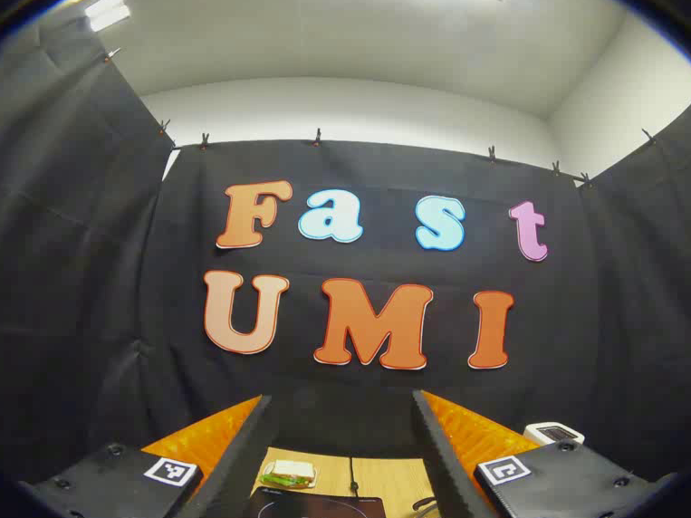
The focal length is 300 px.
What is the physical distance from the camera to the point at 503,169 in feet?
3.747

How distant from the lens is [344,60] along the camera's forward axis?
6.320 feet

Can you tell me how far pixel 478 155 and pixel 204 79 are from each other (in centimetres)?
261.3

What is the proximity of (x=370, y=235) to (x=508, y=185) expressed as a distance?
71.0 cm

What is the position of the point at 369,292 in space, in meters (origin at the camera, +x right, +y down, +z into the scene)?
(0.075, 0.119, 0.900)

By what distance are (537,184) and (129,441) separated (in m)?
2.007

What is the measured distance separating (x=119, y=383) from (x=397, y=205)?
1.209m

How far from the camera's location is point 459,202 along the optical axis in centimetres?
105.2

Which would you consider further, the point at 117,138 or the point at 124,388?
the point at 117,138

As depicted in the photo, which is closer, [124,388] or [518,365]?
[124,388]

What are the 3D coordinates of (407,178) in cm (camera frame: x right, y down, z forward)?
(25.4, -37.4, 111.9)

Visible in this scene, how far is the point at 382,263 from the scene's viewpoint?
944 millimetres

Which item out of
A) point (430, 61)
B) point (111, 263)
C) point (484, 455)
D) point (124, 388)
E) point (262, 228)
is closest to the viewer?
point (484, 455)

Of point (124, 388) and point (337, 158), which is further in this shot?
point (337, 158)

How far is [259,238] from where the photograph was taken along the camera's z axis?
0.999 metres

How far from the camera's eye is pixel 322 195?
108.7 cm

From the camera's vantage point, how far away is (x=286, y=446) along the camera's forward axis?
2.402 ft

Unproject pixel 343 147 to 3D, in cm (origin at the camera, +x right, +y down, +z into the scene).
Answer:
(-0.5, -58.8, 123.6)

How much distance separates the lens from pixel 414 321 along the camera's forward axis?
852mm

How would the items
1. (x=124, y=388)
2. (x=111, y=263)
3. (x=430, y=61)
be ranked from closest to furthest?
1. (x=124, y=388)
2. (x=111, y=263)
3. (x=430, y=61)

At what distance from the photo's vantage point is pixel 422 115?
206.9 cm

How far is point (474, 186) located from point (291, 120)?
5.318 ft

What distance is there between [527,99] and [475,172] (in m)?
2.015
